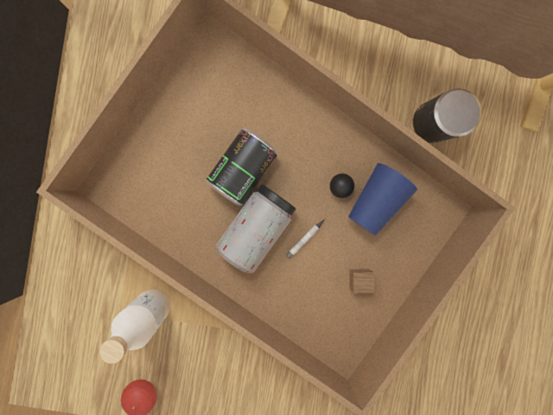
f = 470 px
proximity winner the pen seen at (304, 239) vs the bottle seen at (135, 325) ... The bottle.
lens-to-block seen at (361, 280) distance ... 79.5 centimetres.
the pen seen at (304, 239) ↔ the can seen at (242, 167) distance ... 17.4 centimetres.
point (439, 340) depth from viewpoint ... 84.4 centimetres.
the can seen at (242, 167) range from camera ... 74.2 centimetres.
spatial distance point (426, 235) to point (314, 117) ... 29.0 centimetres.
